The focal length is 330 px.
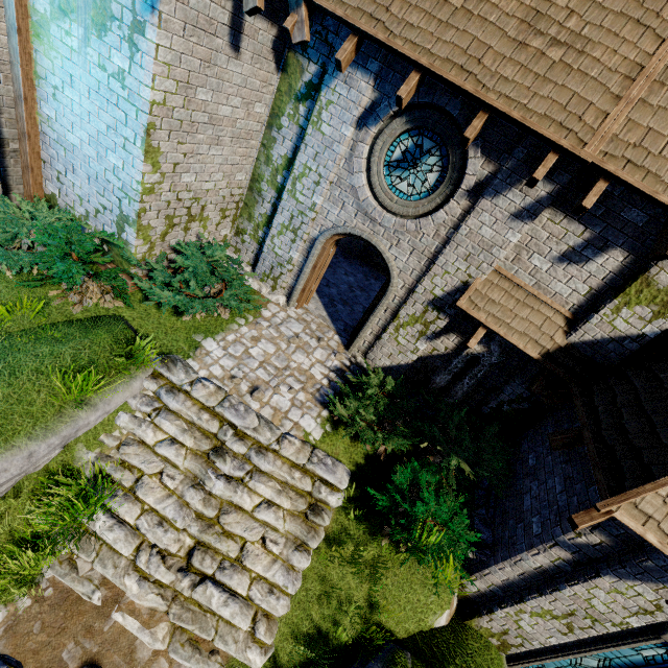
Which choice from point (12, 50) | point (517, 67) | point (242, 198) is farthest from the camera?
point (242, 198)

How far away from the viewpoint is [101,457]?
5.89 meters

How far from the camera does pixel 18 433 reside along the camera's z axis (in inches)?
184

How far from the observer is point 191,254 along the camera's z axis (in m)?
7.27

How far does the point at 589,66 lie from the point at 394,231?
3866 mm

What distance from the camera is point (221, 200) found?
805 cm

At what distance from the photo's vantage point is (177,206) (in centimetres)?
701

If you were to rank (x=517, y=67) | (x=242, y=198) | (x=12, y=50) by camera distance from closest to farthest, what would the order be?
1. (x=517, y=67)
2. (x=12, y=50)
3. (x=242, y=198)

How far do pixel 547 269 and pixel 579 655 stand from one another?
679 cm

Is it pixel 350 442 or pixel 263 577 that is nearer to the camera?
pixel 263 577

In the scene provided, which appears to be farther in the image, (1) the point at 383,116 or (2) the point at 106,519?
(1) the point at 383,116

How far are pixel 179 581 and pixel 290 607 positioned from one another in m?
1.96

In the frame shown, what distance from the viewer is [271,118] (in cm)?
752

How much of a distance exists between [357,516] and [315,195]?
6.82 metres

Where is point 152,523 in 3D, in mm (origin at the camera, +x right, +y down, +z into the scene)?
(-3099, 3241, 5715)

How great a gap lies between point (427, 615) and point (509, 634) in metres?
1.48

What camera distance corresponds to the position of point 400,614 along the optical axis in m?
5.93

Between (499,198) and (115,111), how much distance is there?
6.79 meters

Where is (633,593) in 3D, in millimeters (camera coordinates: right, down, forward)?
(4218, 3658, 4711)

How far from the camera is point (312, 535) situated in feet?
20.1

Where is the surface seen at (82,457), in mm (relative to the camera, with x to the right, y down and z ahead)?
(-4304, 2121, 5727)

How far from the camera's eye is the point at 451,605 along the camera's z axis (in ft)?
21.2

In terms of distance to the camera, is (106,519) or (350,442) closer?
(106,519)
